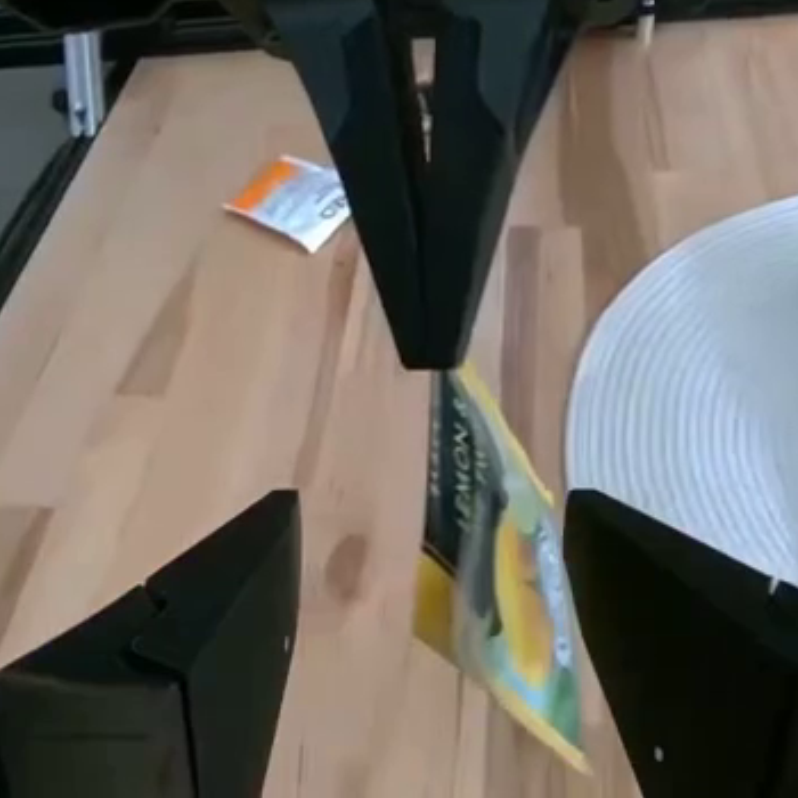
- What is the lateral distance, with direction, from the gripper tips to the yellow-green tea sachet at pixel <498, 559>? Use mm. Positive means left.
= -11
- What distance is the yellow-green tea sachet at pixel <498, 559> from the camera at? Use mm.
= 127
